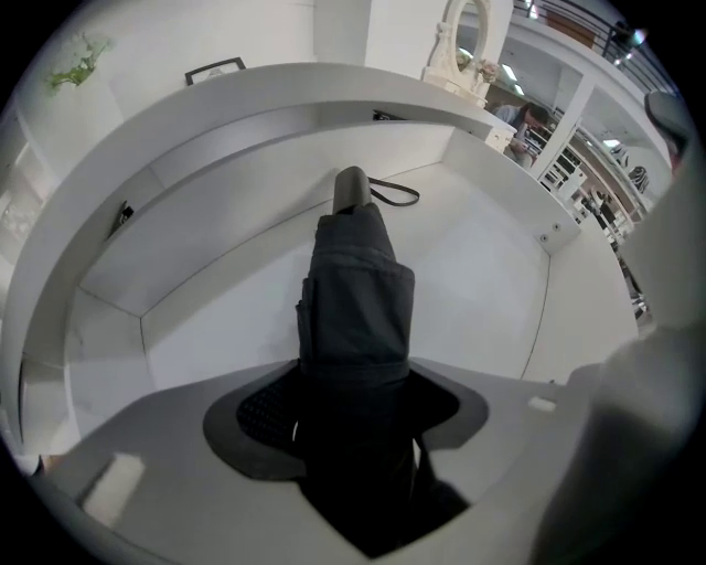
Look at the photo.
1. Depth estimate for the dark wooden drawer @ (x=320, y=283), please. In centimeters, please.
Can't see any dark wooden drawer
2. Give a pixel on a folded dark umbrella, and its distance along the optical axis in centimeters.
(x=356, y=298), 8.5 centimeters
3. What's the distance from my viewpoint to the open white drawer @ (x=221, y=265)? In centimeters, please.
14.5 centimeters
